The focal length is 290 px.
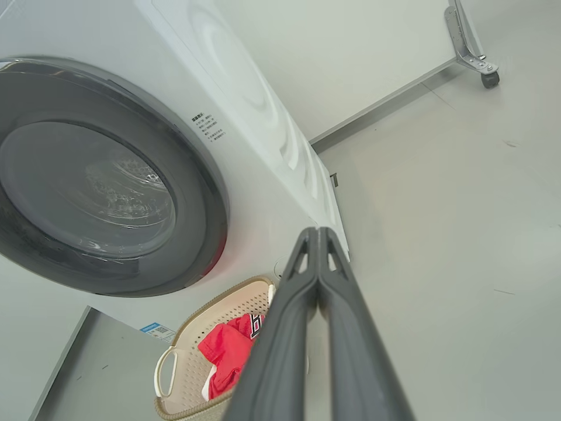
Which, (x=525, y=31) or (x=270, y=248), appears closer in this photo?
(x=270, y=248)

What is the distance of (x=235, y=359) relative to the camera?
49.6 cm

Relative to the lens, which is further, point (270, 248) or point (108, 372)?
point (108, 372)

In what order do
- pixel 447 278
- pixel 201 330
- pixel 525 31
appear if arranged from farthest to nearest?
1. pixel 525 31
2. pixel 201 330
3. pixel 447 278

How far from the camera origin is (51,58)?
1.224 feet

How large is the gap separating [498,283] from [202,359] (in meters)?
0.61

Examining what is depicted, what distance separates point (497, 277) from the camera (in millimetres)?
424

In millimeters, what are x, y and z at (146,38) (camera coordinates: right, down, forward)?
(-163, -209, 376)

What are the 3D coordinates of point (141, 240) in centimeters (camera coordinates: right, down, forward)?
(-26.6, 5.9, 56.9)

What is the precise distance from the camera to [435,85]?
38.33 inches

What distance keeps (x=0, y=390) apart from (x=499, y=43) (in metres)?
1.95

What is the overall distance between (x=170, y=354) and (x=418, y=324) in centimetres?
49.3

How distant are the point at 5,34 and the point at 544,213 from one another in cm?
80.3

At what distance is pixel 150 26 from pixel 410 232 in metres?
0.56

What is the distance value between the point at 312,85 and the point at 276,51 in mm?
149

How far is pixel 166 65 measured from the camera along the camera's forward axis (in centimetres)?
39.5

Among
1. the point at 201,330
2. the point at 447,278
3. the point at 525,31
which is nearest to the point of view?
the point at 447,278

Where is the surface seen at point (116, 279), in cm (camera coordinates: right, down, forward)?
(-30.6, 13.1, 55.0)

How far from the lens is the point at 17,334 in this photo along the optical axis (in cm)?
99.2

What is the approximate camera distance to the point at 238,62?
0.66 meters

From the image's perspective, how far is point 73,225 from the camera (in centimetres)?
54.5

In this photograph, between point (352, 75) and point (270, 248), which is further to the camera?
point (352, 75)

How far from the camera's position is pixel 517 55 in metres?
0.79
